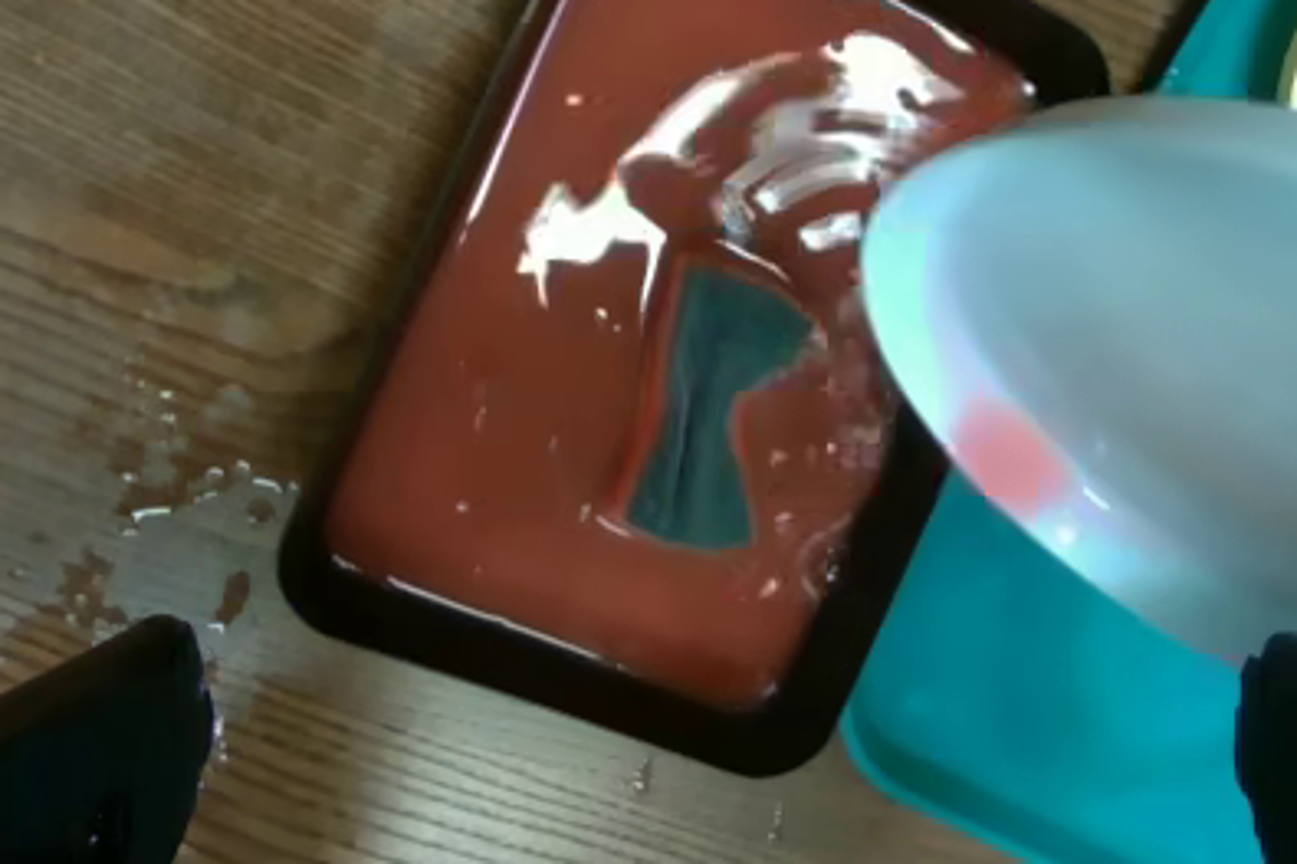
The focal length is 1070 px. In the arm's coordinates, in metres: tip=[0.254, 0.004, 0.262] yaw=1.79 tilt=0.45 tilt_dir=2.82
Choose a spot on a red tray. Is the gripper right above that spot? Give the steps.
Red tray: pixel (523, 395)
Spot straight below the gripper: (530, 344)
Gap right in the image: about -0.003 m
Gap up in the image: about -0.017 m
Image right, in the arm's axes = (cos(yaw), sin(yaw)) = (cos(1.79), sin(1.79)) = (-0.217, 0.976)
Image up, in the arm's axes = (-sin(yaw), cos(yaw)) = (-0.976, -0.217)
Move = gap right * image right + gap up * image up = -0.003 * (-0.217, 0.976) + (-0.017) * (-0.976, -0.217) = (0.017, 0.001) m
New position = tip + move = (0.254, 0.004) + (0.017, 0.001) = (0.271, 0.005) m
Length of the move = sqrt(0.017^2 + 0.001^2) = 0.017 m
Lined up (within 0.02 m)? 0.017 < 0.02, so yes
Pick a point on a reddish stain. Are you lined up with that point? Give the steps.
Reddish stain: pixel (1006, 448)
Spot straight below the gripper: (530, 344)
Gap right in the image: about 0.106 m
Gap up in the image: about -0.013 m
Image right, in the arm's axes = (cos(yaw), sin(yaw)) = (cos(1.79), sin(1.79)) = (-0.217, 0.976)
Image up, in the arm's axes = (-sin(yaw), cos(yaw)) = (-0.976, -0.217)
Move = gap right * image right + gap up * image up = 0.106 * (-0.217, 0.976) + (-0.013) * (-0.976, -0.217) = (-0.010, 0.106) m
New position = tip + move = (0.254, 0.004) + (-0.010, 0.106) = (0.244, 0.110) m
Length of the move = sqrt((-0.010)^2 + 0.106^2) = 0.106 m
Lined up (within 0.02 m)? 0.106 >= 0.02, so no
